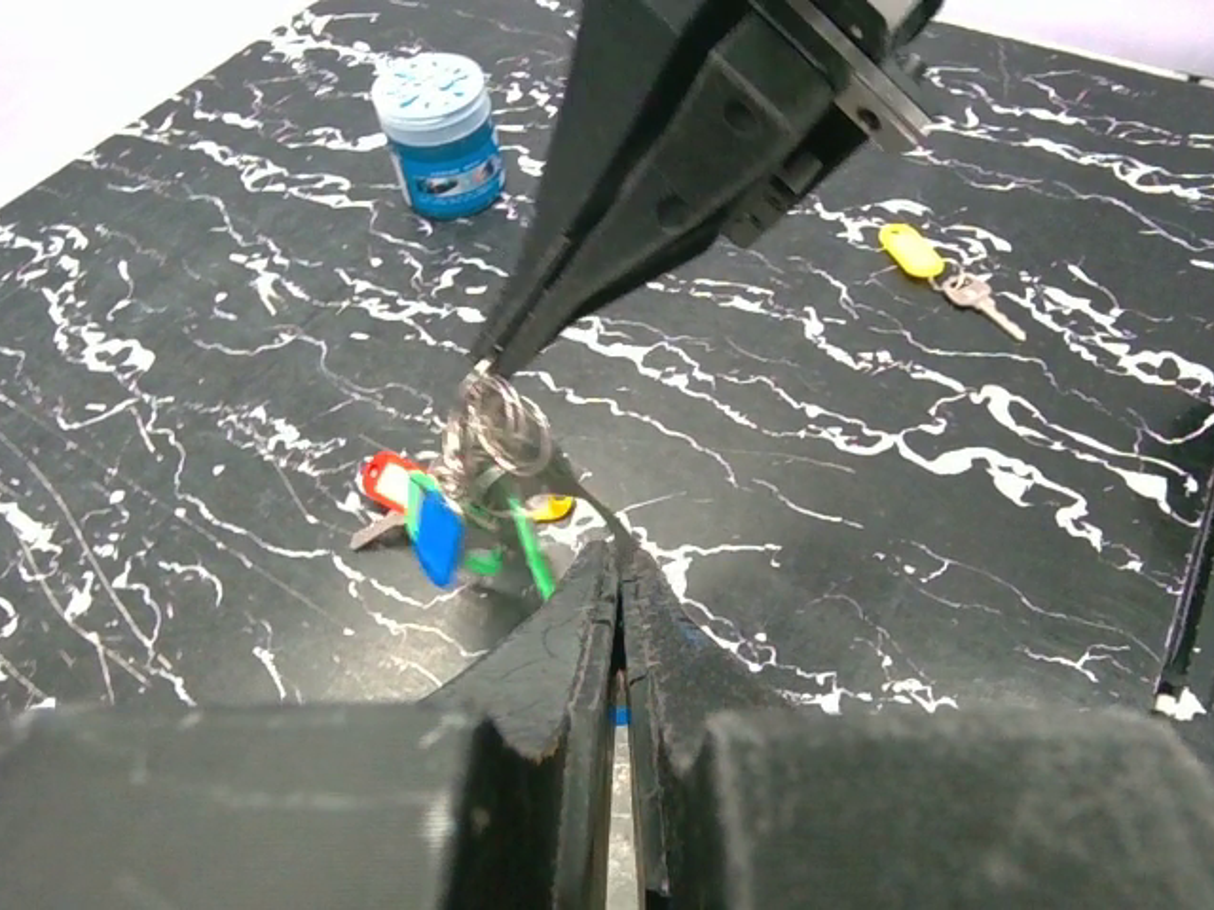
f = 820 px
**Question:** Suppose the camera sits at the origin with axes x right, y down, z forward. Where, in m, is the yellow tag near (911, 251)?
**Answer:** (0.157, -0.119, 0.460)

